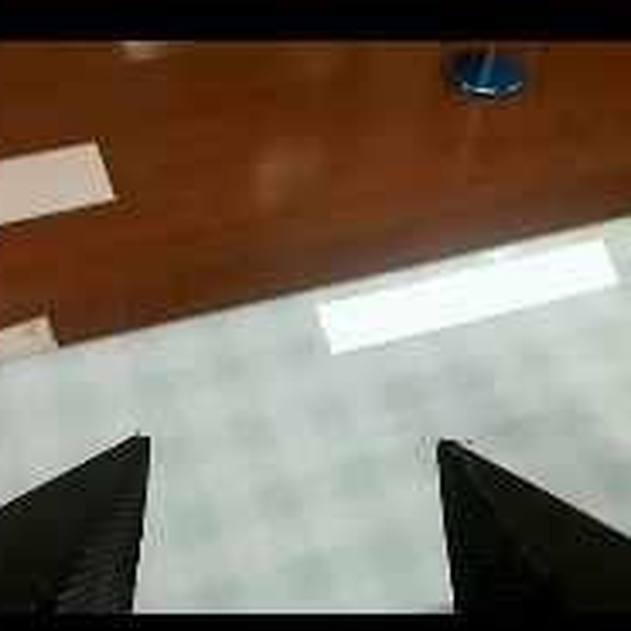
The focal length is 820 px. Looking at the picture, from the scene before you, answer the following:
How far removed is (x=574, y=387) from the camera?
830mm

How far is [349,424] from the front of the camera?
2.569 feet

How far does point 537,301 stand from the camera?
0.897 meters

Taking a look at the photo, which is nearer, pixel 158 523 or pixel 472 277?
pixel 158 523

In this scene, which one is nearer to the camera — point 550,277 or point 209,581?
point 209,581

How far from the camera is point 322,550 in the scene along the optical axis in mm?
700

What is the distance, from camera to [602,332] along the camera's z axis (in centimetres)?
87.8

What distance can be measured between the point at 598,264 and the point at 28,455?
25.29 inches

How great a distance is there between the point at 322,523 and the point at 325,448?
0.076 metres

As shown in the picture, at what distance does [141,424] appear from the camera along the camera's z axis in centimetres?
76.7

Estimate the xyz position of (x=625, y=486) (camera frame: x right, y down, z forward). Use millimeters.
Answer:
(288, 159, 761)

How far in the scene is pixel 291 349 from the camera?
2.734 ft

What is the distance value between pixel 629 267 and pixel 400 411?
0.343 metres

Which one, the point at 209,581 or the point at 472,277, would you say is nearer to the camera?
the point at 209,581

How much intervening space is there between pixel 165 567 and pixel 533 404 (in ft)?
1.272

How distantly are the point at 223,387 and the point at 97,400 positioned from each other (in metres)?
0.121

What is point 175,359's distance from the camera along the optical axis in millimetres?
816

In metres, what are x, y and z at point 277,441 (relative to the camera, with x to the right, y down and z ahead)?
(-0.035, 0.118, 0.765)

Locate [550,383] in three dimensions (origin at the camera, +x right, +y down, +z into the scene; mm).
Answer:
(238, 69, 831)

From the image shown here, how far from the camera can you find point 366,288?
893mm

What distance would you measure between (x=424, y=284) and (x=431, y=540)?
0.299m
